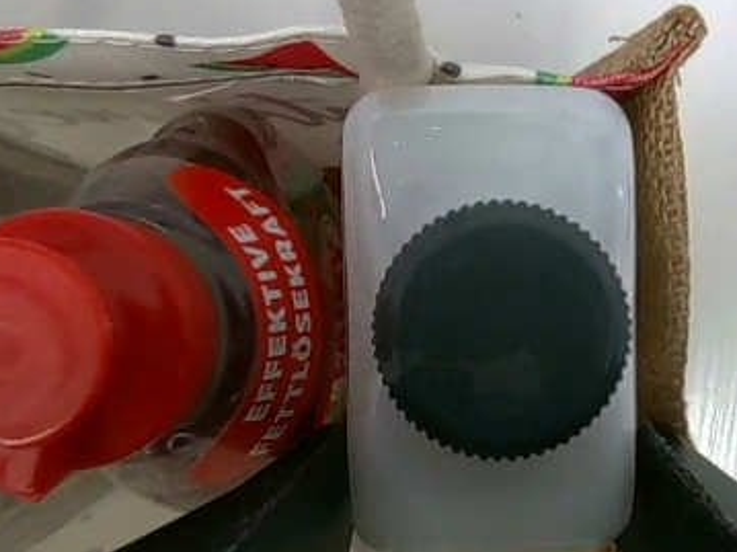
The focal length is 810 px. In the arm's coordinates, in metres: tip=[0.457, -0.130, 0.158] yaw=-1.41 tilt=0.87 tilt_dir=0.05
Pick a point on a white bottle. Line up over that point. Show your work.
White bottle: at (485, 329)
Spot straight below the gripper: (489, 443)
Gap right in the image ≈ -0.005 m
Gap up in the image ≈ 0.020 m
Image right, in the arm's axes = (cos(yaw), sin(yaw)) = (cos(-1.41), sin(-1.41)) = (0.160, -0.987)
Image up, in the arm's axes = (-sin(yaw), cos(yaw)) = (0.987, 0.160)
Move = gap right × image right + gap up × image up = -0.005 × (0.160, -0.987) + 0.020 × (0.987, 0.160) = (0.019, 0.008) m
Target = tip + move = (0.457, -0.130) + (0.019, 0.008) = (0.476, -0.122) m
Distance to move = √(0.019² + 0.008²) = 0.021 m
Lined up already (within 0.02 m)? 0.021 ≥ 0.02, so no
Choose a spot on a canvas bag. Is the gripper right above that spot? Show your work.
Canvas bag: at (664, 257)
Spot straight below the gripper: (489, 443)
Gap right in the image ≈ 0.027 m
Gap up in the image ≈ 0.032 m
Image right, in the arm's axes = (cos(yaw), sin(yaw)) = (cos(-1.41), sin(-1.41)) = (0.160, -0.987)
Image up, in the arm's axes = (-sin(yaw), cos(yaw)) = (0.987, 0.160)
Move = gap right × image right + gap up × image up = 0.027 × (0.160, -0.987) + 0.032 × (0.987, 0.160) = (0.036, -0.022) m
Target = tip + move = (0.457, -0.130) + (0.036, -0.022) = (0.493, -0.152) m
Distance to move = √(0.036² + (-0.022)²) = 0.042 m
Lined up (within 0.02 m)? 0.042 ≥ 0.02, so no
